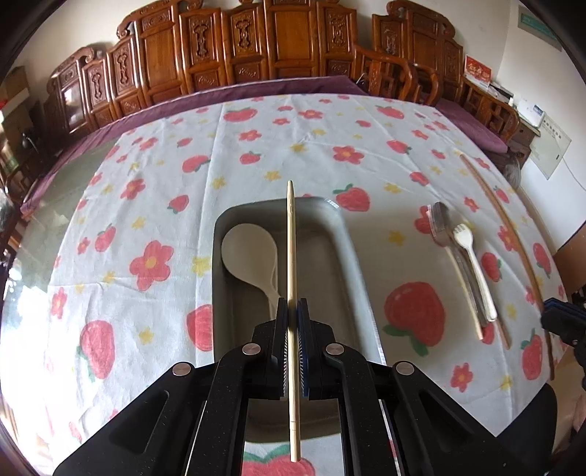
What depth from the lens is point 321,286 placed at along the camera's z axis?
0.744 ft

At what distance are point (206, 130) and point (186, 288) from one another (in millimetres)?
357

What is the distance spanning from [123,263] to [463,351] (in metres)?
0.435

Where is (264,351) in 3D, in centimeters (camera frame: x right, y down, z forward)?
(-1.1, 4.0, 8.2)

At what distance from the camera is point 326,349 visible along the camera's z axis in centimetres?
8.0

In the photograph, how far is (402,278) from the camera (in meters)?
0.232

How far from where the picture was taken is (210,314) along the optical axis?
21.2cm

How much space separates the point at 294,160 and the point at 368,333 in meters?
0.277

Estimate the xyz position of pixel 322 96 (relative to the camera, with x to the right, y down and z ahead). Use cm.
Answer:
(8.2, -41.4, 50.6)

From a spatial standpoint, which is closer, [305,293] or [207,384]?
[207,384]

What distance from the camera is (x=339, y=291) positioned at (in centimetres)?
22.4

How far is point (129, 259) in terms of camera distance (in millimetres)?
245

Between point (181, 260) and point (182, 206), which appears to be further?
point (182, 206)

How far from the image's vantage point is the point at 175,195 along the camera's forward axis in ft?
0.997

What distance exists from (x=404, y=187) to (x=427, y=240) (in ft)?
0.324

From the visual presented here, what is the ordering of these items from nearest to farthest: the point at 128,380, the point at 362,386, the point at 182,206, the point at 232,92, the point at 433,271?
1. the point at 362,386
2. the point at 128,380
3. the point at 433,271
4. the point at 182,206
5. the point at 232,92

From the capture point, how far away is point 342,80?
875 mm

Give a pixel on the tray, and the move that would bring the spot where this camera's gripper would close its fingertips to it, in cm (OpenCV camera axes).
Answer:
(329, 219), offset (3.9, -6.6, 10.3)

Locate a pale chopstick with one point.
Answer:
(292, 256)
